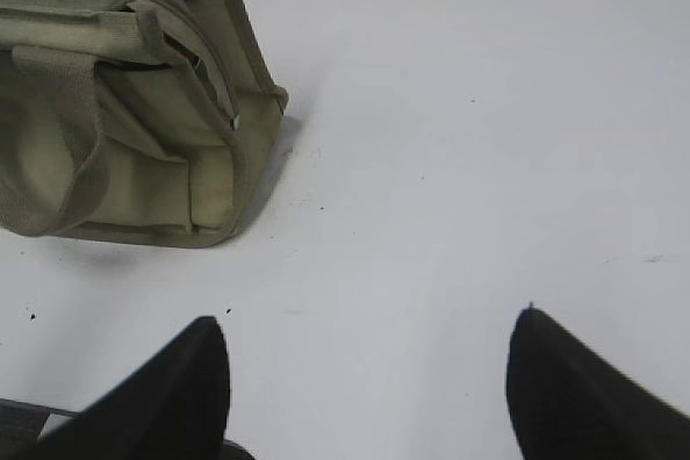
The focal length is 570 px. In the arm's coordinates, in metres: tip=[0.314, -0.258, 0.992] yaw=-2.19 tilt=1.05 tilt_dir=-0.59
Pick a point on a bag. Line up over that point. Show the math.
Bag: pixel (127, 113)
Where the gripper would land: below the image
Gap right in the image ≈ -0.157 m
Gap up in the image ≈ 0.237 m
Image right, in the arm's axes = (cos(yaw), sin(yaw)) = (cos(-2.19), sin(-2.19)) = (-0.580, -0.814)
Image up, in the arm's axes = (-sin(yaw), cos(yaw)) = (0.814, -0.580)
Move = gap right · image right + gap up · image up = -0.157 · (-0.580, -0.814) + 0.237 · (0.814, -0.580) = (0.284, -0.010) m
Goal = tip + move = (0.314, -0.258) + (0.284, -0.010) = (0.598, -0.268) m
Length of the move = √(0.284² + (-0.010)²) = 0.284 m
Lined up before moving (within 0.02 m)? 0.284 ≥ 0.02, so no
